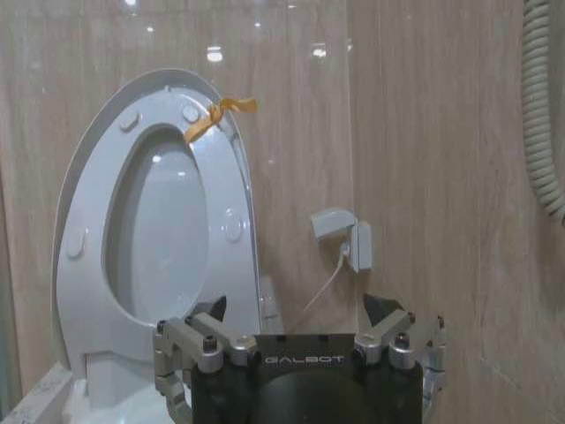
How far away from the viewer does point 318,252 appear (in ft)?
2.873

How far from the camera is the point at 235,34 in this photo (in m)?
0.865

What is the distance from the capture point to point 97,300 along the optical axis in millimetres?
490

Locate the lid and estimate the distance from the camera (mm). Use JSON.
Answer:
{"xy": [163, 222], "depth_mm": 565}

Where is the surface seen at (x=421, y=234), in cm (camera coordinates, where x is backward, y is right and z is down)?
(-51.8, 24.9, 2.9)

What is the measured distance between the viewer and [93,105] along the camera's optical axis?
835mm

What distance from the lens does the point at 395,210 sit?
0.617 meters

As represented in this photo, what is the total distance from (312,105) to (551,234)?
0.676 metres

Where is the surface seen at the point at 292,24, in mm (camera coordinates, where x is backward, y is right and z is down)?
(-879, 20, -441)

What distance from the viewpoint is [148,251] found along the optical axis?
0.559 metres

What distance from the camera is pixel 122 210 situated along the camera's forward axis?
0.542 m

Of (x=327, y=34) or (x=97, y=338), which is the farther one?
(x=327, y=34)

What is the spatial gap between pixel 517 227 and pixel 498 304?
0.081m

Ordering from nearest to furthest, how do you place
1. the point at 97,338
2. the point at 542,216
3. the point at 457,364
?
the point at 542,216
the point at 457,364
the point at 97,338

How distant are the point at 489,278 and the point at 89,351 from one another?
0.647 metres

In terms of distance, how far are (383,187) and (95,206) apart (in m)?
0.603

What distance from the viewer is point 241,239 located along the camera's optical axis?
0.499 meters

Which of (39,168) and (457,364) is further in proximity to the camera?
(39,168)
